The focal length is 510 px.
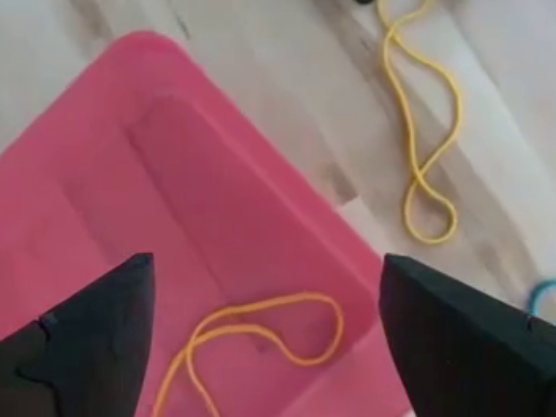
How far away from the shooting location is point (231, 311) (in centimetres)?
26.9

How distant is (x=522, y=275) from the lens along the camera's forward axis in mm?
277

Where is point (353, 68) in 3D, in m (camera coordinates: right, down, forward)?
(0.038, -0.073, 0.270)

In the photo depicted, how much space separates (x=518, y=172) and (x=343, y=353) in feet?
0.424

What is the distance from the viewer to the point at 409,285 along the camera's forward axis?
0.313 ft

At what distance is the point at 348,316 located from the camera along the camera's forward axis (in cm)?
27.2

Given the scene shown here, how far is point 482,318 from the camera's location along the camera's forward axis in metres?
0.080

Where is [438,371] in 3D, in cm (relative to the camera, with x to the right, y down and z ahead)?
(2.6, 2.7, 8.7)

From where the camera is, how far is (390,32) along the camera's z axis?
0.881 feet

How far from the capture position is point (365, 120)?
0.271 meters

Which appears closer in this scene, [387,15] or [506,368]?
[506,368]

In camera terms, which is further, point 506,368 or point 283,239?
point 283,239

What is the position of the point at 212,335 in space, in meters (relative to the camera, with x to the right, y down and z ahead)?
(-0.035, 0.066, 0.267)

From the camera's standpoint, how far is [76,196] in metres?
0.264

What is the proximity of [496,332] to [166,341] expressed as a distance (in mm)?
219

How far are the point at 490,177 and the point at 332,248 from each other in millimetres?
89

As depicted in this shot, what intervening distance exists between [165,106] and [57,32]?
71 millimetres

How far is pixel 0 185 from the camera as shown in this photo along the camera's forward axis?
261mm

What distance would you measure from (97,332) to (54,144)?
0.724 ft

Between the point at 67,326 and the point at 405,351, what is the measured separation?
0.198 feet
